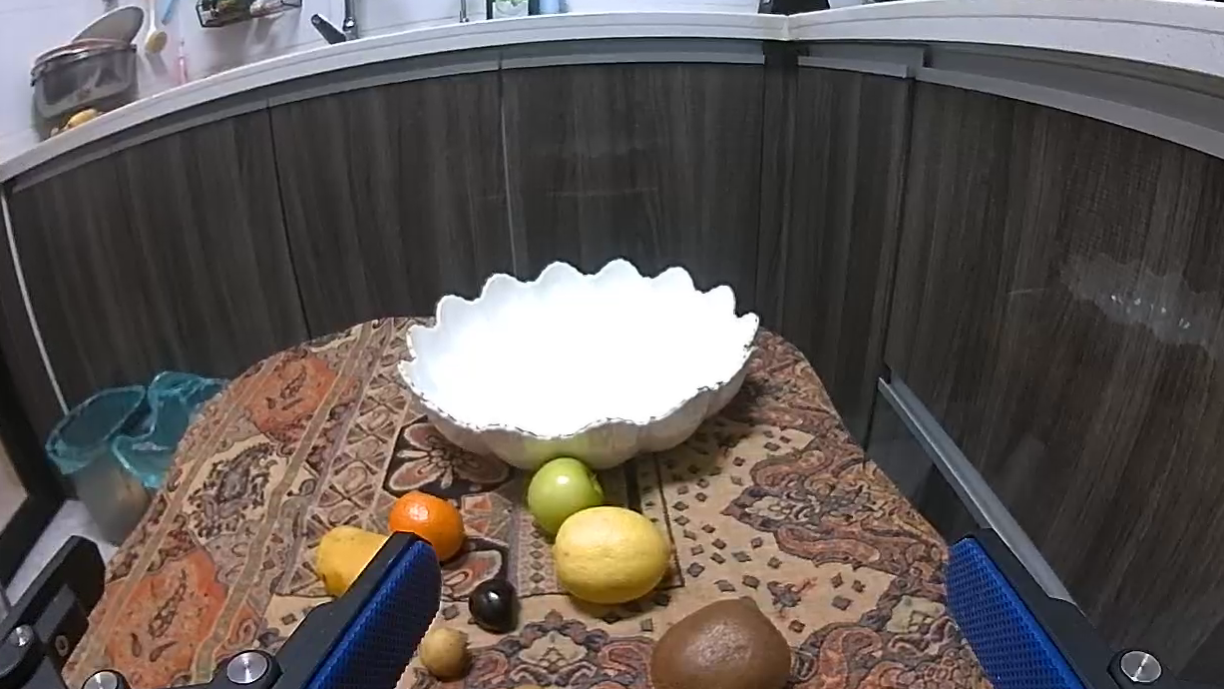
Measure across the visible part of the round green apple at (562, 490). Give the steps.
True size ≈ 4.6 cm
Edge pixels: (529, 513), (592, 471)
Size in pixels = sqrt((592 - 529)^2 + (513 - 471)^2) = 76 px
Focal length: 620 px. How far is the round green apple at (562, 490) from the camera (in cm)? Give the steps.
Depth = focal length * true size / size in pixels = 620 * 4.6 / 76 = 37.5 cm
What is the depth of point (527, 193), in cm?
90.2
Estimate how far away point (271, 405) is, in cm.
47.7
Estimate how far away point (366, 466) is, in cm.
41.9
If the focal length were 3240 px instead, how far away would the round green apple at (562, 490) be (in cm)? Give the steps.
Depth = focal length * true size / size in pixels = 3240 * 4.6 / 76 = 196.1 cm
